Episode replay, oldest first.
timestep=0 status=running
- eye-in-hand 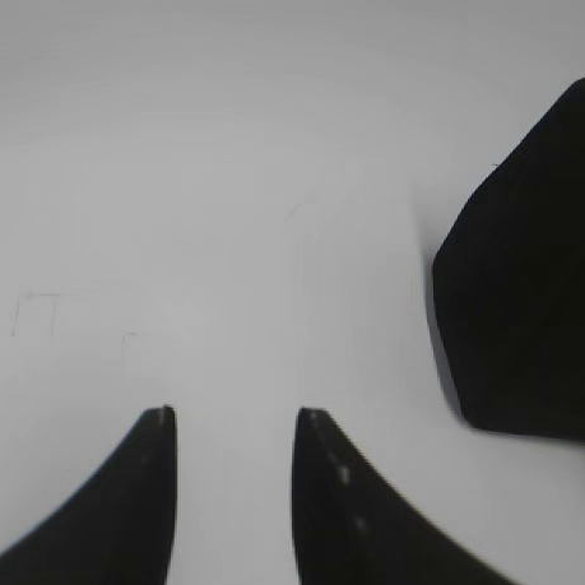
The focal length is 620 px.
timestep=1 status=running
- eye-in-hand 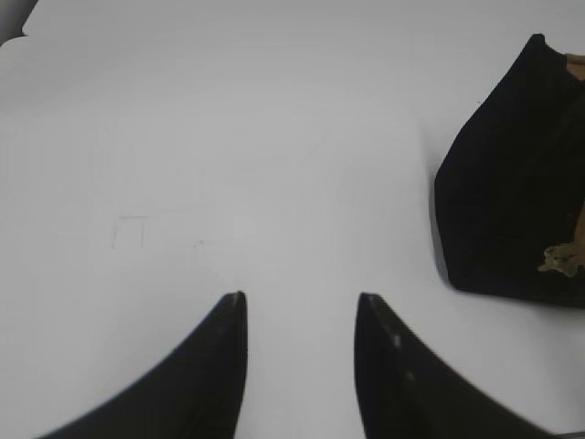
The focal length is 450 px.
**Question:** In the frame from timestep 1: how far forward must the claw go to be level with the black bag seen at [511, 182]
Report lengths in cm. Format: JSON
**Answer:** {"answer_cm": 23.8}

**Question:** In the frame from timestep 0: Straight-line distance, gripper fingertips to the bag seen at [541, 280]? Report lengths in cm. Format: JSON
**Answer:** {"answer_cm": 29.7}

